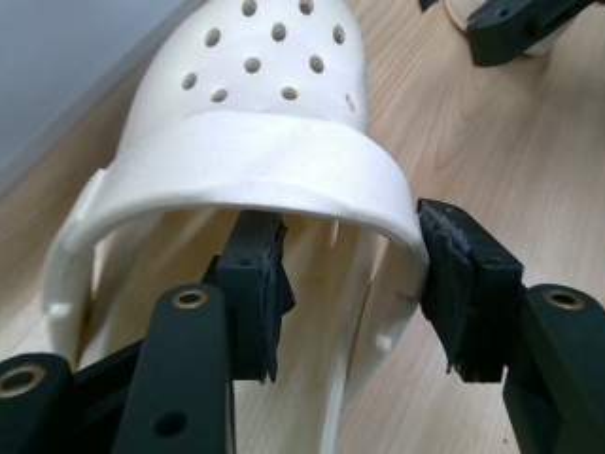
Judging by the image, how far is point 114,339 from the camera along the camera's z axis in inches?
5.61

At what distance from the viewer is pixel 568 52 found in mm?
312

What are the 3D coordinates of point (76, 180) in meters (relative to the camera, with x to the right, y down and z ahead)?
(-0.105, -0.022, 0.190)

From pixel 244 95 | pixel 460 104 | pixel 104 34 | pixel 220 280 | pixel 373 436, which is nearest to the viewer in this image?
pixel 220 280

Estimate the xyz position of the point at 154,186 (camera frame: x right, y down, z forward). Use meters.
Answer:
(-0.030, -0.008, 0.084)

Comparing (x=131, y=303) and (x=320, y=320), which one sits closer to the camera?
(x=131, y=303)

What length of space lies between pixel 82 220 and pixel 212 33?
105 mm

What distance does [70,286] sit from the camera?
10.2 centimetres

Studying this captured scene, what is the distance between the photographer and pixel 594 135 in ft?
0.932

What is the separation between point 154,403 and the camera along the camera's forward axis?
0.170ft

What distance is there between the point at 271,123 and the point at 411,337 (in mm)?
143

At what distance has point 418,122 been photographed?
9.87 inches

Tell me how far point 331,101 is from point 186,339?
108 millimetres

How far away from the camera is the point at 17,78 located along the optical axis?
0.193 meters

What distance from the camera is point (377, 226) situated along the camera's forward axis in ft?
0.282

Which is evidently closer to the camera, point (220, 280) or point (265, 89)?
point (220, 280)

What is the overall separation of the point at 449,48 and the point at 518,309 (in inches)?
10.18
